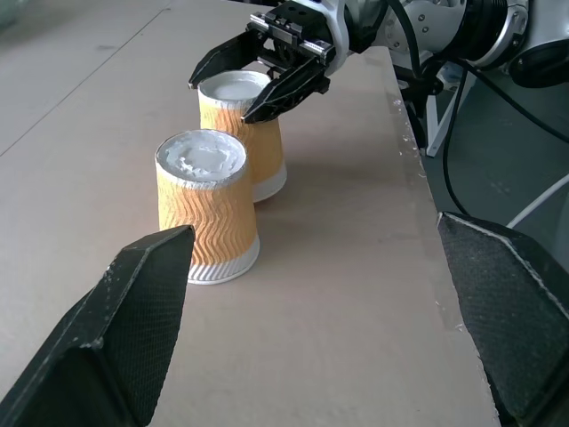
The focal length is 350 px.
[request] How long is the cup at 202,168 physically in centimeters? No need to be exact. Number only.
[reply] 10
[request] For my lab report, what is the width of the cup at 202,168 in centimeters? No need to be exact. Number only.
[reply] 6
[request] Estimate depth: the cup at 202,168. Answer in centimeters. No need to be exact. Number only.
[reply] 21
